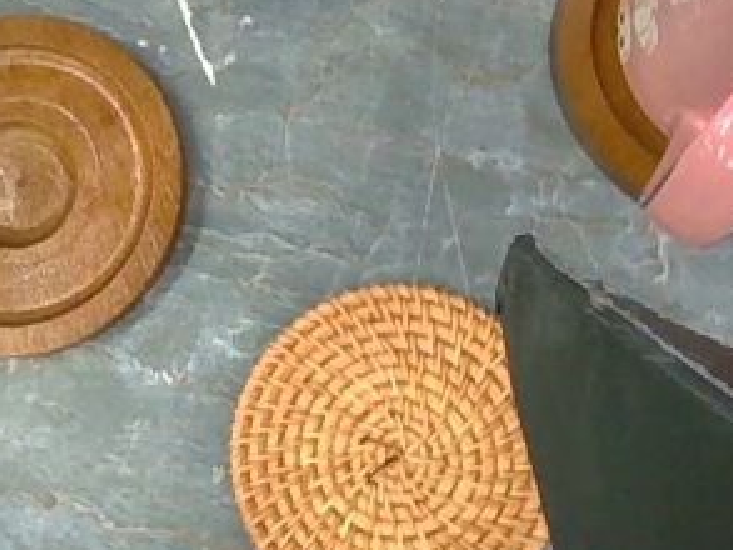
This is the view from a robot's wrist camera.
Tell me the distance from the camera to the coaster at (596, 83).
13.3 inches.

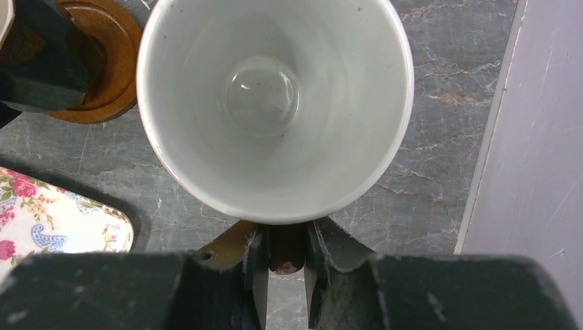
Tell me the distance from the camera to pixel (323, 148).
4.9 inches.

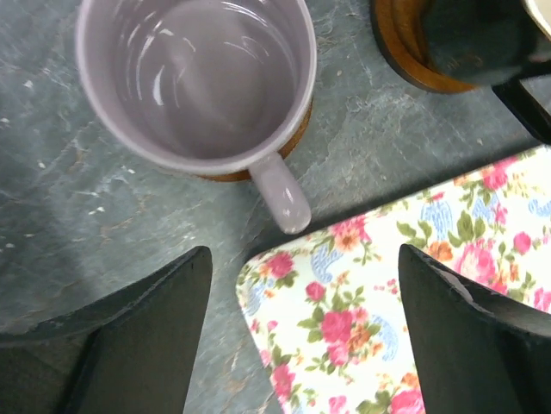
Tell me the distance from the camera to pixel (176, 311).
4.4 inches.

